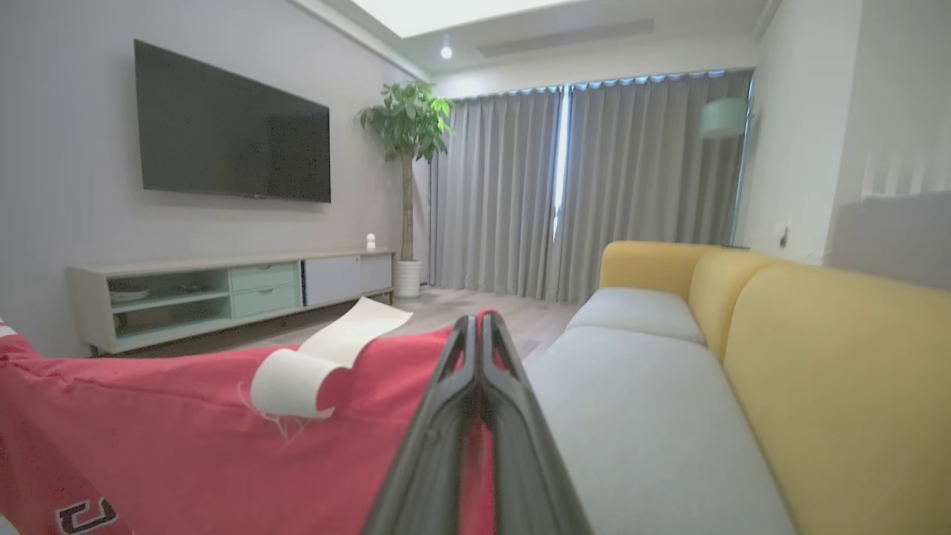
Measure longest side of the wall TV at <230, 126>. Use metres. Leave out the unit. 1.182
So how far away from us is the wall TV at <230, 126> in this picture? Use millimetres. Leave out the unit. 2077
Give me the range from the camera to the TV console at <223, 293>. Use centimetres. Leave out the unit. 195.3
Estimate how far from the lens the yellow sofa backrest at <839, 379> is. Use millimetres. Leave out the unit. 526
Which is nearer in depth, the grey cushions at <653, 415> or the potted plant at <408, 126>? grey cushions
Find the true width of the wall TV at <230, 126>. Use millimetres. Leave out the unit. 714
